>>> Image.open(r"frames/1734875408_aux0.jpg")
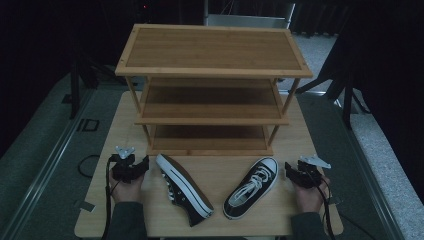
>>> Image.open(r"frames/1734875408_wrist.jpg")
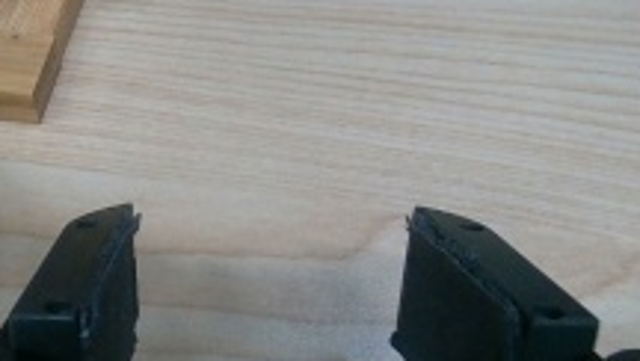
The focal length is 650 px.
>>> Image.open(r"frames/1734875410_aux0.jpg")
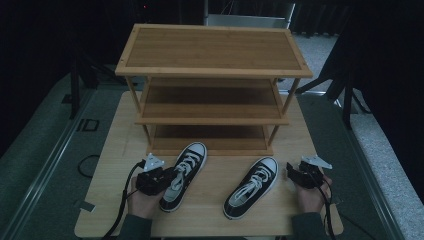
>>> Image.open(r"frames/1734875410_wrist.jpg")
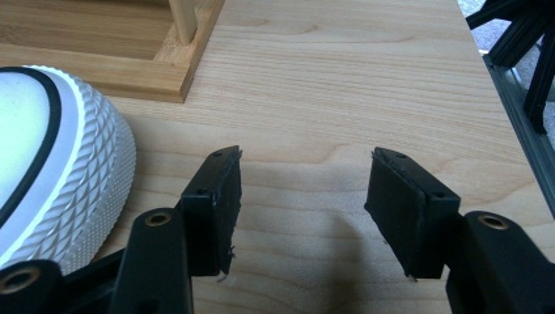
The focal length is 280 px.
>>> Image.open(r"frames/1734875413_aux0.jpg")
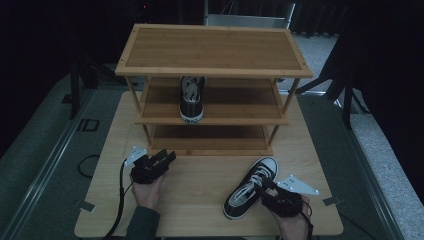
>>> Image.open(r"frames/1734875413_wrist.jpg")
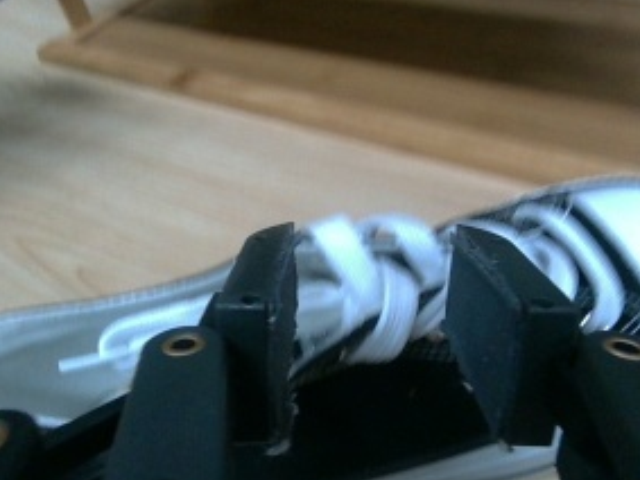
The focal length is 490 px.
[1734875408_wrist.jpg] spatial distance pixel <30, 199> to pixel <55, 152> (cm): 1.4
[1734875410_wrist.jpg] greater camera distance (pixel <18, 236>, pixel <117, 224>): pixel <117, 224>
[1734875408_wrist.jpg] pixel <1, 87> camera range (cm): 14.4
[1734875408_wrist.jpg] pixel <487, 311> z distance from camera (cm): 7.9
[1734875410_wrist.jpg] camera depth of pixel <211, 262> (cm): 7.4
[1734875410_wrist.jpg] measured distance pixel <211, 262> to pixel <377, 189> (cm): 5.5
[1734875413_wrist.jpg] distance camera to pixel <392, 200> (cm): 26.0
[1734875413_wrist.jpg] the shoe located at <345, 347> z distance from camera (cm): 13.8
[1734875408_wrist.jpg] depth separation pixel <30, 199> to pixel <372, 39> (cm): 5.5
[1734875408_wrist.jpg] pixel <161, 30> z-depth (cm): 17.7
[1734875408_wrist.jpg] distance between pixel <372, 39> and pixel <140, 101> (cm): 6.9
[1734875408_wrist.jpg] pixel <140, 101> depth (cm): 16.0
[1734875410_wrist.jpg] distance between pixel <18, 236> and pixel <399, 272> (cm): 12.6
